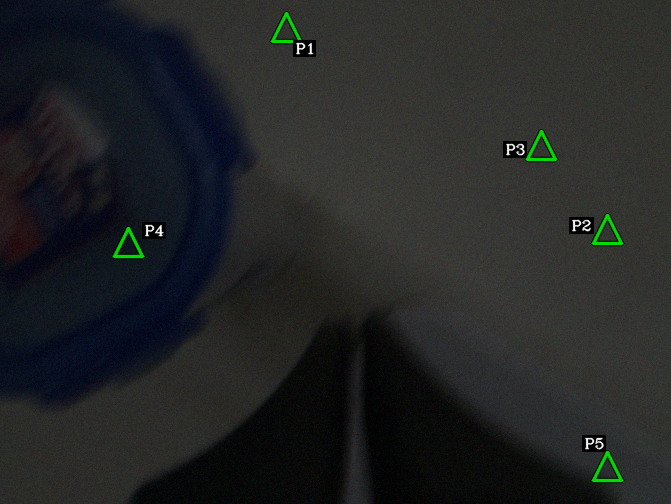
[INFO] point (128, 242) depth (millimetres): 104
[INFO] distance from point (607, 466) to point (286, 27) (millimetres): 271
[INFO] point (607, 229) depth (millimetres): 264
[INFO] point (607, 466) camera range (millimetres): 263
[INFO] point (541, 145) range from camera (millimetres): 266
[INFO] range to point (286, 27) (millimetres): 275
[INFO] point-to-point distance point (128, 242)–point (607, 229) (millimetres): 236
